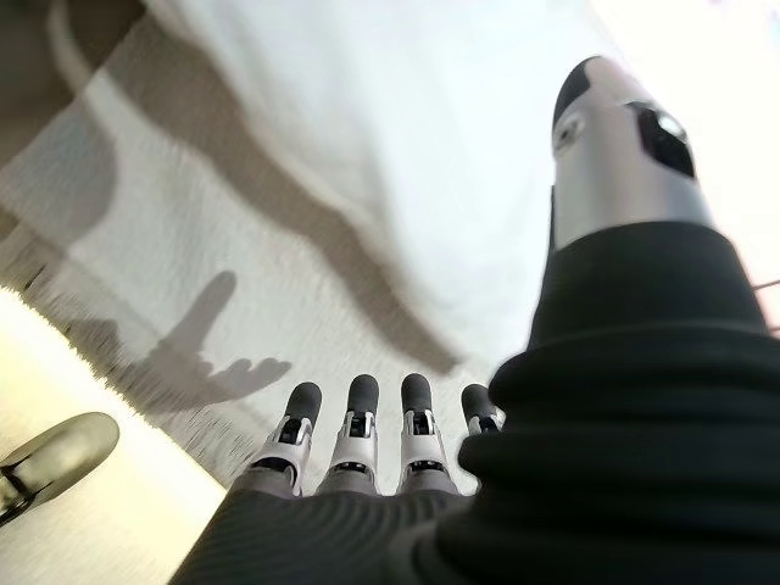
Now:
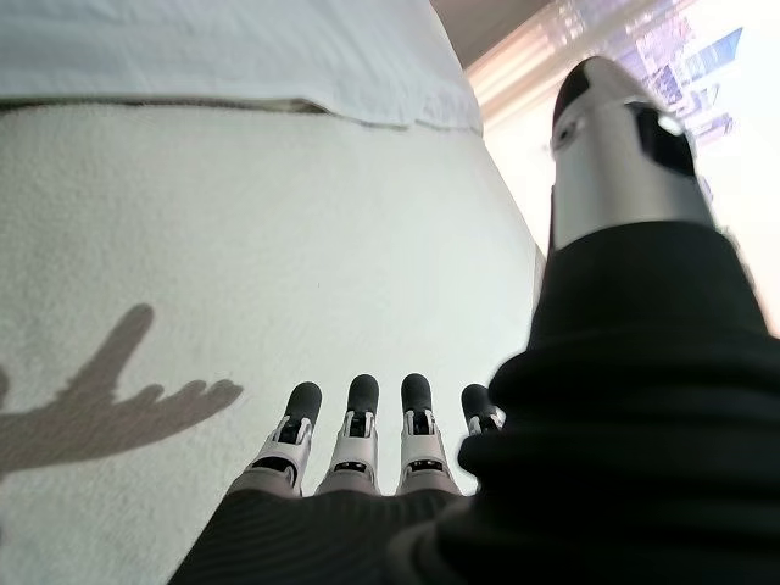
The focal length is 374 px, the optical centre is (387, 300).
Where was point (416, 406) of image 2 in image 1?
on the gripper
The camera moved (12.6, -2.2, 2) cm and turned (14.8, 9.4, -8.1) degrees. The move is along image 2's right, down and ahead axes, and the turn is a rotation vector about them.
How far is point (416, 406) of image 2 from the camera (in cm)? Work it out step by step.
In image 1: it moves with the camera, so can't triangulate
Depth ≈ 14.7 cm
